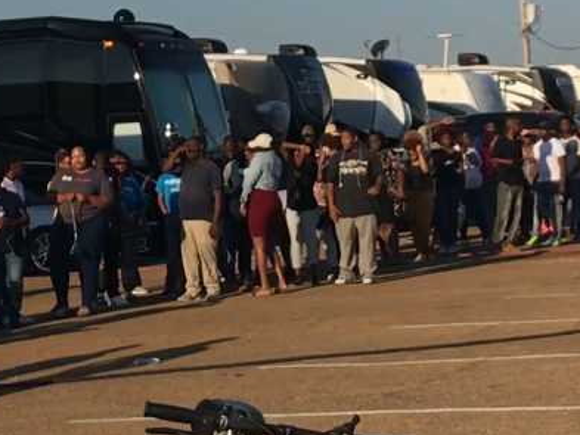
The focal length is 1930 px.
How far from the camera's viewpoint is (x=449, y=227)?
2548 centimetres

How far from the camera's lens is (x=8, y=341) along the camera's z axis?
17.3 meters

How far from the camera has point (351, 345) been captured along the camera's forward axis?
49.7 ft

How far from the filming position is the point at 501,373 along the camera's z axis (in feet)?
42.8

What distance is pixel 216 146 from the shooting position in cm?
2736

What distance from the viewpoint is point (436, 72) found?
41.4m

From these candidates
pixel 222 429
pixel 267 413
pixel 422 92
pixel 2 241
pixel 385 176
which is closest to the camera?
pixel 222 429

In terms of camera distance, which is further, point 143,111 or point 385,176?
point 143,111

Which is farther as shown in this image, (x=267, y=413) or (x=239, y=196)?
(x=239, y=196)

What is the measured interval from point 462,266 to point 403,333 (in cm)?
718

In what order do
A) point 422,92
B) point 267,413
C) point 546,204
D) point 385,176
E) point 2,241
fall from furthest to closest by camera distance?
point 422,92 → point 546,204 → point 385,176 → point 2,241 → point 267,413

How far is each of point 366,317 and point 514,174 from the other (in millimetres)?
7525

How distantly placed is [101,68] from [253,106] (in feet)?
21.5

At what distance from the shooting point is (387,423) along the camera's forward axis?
36.9ft

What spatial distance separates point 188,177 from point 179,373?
5.75m

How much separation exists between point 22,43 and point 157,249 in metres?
3.41

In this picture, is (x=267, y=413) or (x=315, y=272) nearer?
(x=267, y=413)

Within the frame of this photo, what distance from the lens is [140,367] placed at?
572 inches

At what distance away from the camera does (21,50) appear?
26.5 metres

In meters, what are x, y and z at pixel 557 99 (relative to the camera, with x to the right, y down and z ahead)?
(5.89, -2.60, 42.46)

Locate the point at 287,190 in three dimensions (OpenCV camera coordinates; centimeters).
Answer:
(-3, -29, 2093)

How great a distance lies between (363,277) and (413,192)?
3147 millimetres

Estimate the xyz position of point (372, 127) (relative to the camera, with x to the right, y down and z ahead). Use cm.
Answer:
(153, -167, 3575)
